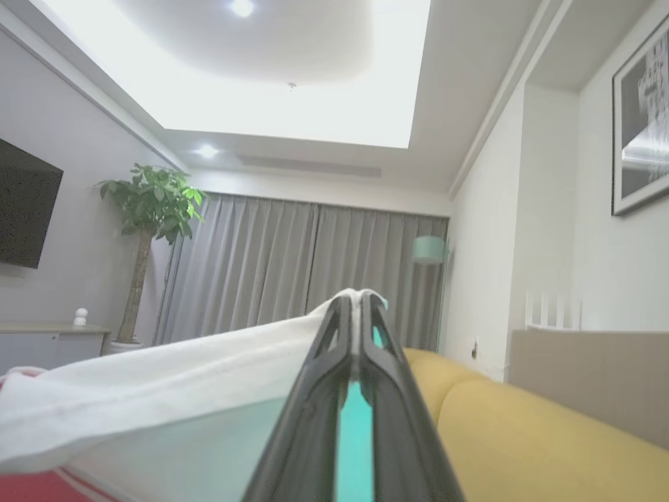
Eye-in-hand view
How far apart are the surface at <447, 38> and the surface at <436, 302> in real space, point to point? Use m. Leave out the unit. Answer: 2.36
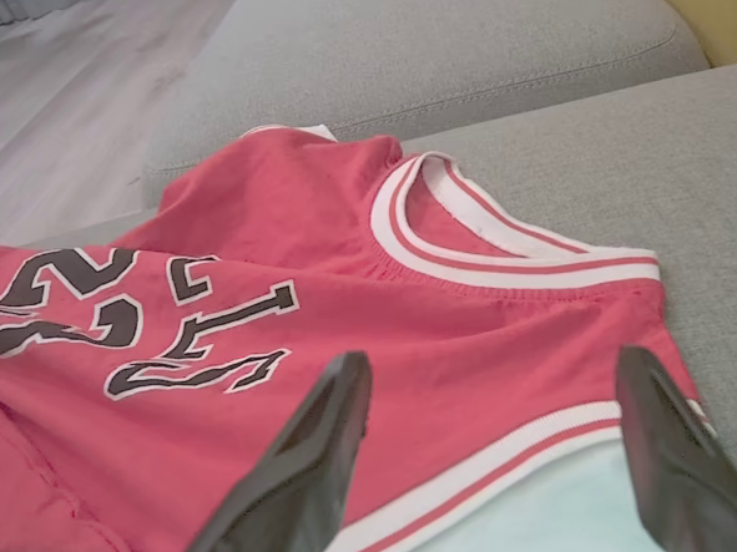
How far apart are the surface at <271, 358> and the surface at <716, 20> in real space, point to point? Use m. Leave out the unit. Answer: 0.53
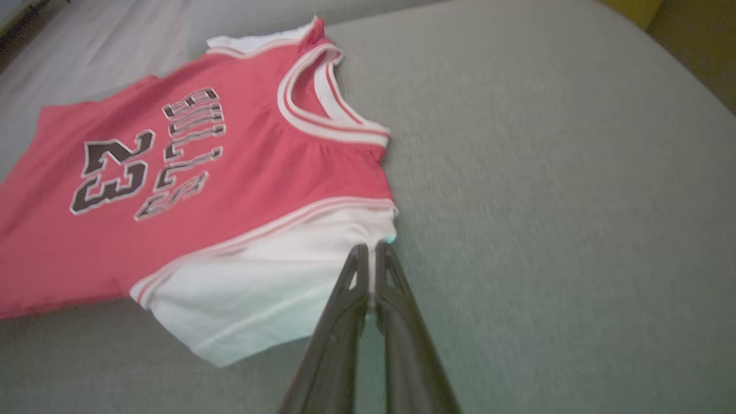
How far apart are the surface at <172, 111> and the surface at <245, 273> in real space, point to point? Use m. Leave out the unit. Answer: 0.25
